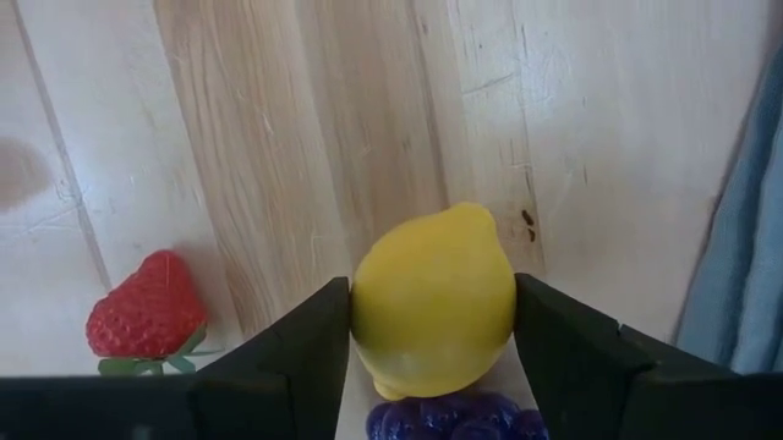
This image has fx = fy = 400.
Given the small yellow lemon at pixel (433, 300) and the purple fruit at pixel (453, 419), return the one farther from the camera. purple fruit
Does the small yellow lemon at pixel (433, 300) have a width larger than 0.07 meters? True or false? False.
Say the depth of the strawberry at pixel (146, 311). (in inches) 4.5
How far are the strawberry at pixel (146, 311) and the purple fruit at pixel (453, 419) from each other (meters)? 0.094
